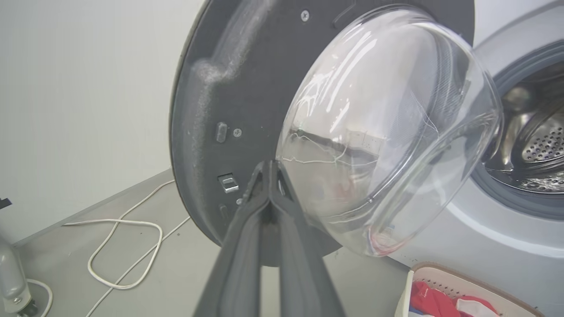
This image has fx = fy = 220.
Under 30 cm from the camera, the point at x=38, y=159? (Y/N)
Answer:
N
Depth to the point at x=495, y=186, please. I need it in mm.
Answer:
448 mm
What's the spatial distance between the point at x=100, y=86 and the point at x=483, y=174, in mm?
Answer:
1051 mm
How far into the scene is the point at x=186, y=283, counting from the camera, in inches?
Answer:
23.1 in
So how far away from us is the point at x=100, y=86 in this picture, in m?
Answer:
0.662 m
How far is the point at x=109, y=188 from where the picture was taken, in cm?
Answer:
81.6 cm
